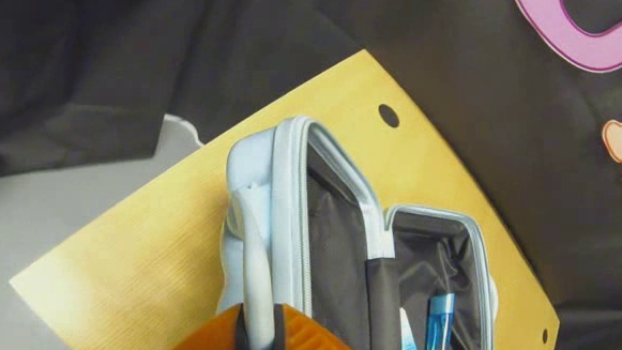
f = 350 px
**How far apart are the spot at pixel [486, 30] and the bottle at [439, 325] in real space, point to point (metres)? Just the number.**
0.542

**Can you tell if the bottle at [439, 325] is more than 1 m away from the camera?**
Nope

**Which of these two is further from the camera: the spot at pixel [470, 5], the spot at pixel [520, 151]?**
spot at pixel [520, 151]

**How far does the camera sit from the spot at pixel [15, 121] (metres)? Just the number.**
0.587

